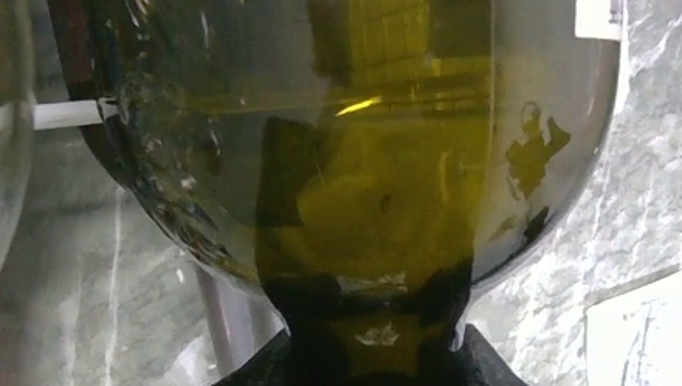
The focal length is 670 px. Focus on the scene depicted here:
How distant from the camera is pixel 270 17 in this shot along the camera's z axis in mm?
87

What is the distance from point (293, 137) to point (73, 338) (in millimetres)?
164

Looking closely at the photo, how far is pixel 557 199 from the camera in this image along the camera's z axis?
0.106 m

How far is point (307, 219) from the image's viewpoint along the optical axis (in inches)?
3.83

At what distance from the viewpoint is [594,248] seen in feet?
1.049

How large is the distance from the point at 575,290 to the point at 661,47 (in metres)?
0.130

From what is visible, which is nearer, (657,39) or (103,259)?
(103,259)

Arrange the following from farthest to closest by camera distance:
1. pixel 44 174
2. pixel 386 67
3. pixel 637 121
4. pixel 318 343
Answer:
pixel 637 121 → pixel 44 174 → pixel 318 343 → pixel 386 67

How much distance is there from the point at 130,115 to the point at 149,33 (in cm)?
1.3

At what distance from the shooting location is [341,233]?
98 mm

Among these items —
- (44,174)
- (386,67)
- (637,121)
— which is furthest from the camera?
(637,121)

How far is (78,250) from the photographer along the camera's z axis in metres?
0.223

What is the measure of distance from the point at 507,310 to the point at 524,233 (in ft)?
0.673

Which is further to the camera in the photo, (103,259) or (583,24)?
(103,259)

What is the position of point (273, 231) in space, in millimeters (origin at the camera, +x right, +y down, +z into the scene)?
(-10, 6, 99)

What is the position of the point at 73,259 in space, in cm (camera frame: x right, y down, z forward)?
(-8.4, 2.2, 22.3)

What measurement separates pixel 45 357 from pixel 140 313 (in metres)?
0.031

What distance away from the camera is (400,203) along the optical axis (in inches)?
3.78

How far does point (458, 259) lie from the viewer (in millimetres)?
102

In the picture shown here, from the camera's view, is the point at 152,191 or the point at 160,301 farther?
the point at 160,301

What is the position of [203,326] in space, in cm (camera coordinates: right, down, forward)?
(-4.8, 4.8, 24.1)

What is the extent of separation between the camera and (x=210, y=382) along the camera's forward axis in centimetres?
24.4
